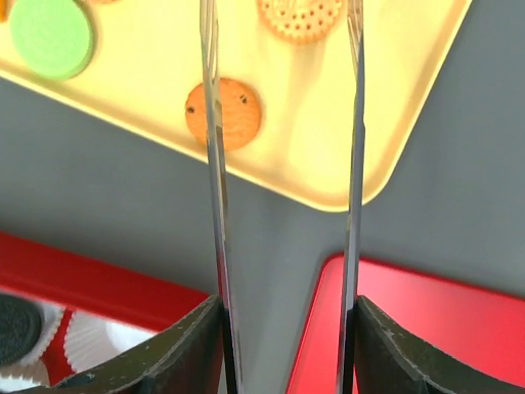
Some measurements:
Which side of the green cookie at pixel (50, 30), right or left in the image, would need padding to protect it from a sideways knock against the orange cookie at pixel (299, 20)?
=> right
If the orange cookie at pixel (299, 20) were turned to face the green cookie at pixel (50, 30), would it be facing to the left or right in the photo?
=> left
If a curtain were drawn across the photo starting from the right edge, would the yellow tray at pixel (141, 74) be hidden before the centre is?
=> no
